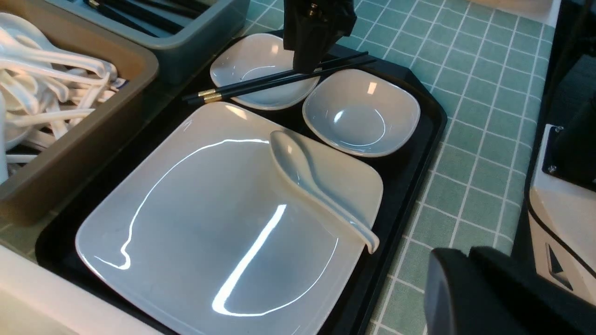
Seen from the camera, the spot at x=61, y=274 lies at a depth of 15.0 inches.
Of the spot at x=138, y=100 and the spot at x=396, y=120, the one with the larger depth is the spot at x=396, y=120.
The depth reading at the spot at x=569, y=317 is 3.1 inches.
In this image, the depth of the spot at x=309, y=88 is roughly 20.0 inches.
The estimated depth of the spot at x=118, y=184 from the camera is 17.3 inches.
